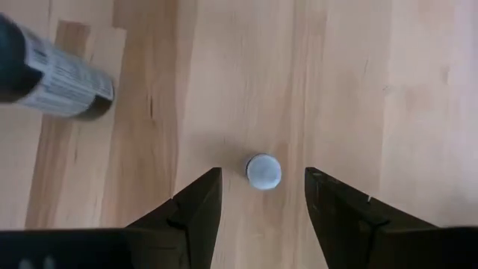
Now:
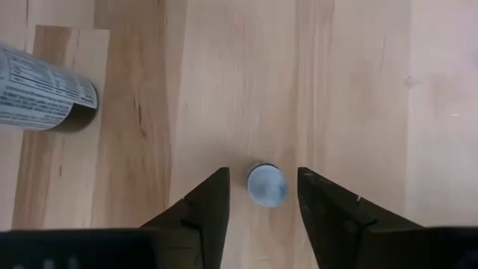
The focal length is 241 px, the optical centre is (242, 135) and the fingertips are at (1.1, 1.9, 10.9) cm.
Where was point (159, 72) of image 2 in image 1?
[170, 70]
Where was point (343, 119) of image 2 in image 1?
[330, 119]
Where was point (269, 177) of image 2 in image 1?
[266, 165]
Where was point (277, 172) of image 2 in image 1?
[273, 162]
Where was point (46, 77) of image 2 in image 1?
[77, 70]
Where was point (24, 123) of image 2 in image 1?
[57, 109]
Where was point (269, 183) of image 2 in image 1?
[266, 170]
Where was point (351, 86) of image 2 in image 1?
[338, 91]
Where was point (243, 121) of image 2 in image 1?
[243, 117]
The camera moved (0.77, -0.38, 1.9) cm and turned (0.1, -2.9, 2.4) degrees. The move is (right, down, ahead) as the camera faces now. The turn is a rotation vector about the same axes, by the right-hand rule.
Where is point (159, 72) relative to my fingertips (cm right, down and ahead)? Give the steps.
Match in image 1: (170, 70)
Lens distortion: small
Without the rotation = (170, 70) rotated by (-0.1, 2.9, -2.4) degrees = (181, 74)
Disparity in x = 181 - 159 = 22 px
Pixels from centre = 181 - 242 = -61 px
Depth = (focal length · move right - pixels from centre · move ahead) / disparity = (241 · 0.77 - (-61) · 1.9) / 22 = (185.57 - (-115.9)) / 22 = 301.47 / 22 = 13.7 cm
Right of the camera = (x - centre x) · depth / focal length = (159 - 242) · 13.7 / 241 = -4.7 cm
Down from the camera = (y - centre y) · depth / focal length = (72 - 135) · 13.7 / 241 = -3.6 cm
From the fingertips = (right, down, depth) - fingertips = (-4.7, -3.6, 13.7) - (1.1, 1.9, 10.9) = (-5.8, -5.5, 2.8) cm
Between the fingers? no
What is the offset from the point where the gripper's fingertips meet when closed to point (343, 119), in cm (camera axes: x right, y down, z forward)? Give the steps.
Match in image 1: (330, 119)
Lens distortion: small
Without the rotation = (330, 119) rotated by (-0.1, 2.9, -2.4) degrees = (343, 115)
Disparity in y = 115 - 119 = -4 px, too small to triangulate
Depth ≈ 13.8 cm
Right of the camera = (x - centre x) · depth / focal length = (343 - 242) · 13.8 / 241 = 5.8 cm
Down from the camera = (y - centre y) · depth / focal length = (119 - 135) · 13.8 / 241 = -0.9 cm
From the fingertips = (right, down, depth) - fingertips = (5.8, -0.9, 13.8) - (1.1, 1.9, 10.9) = (4.7, -2.8, 2.9) cm
Between the fingers? no
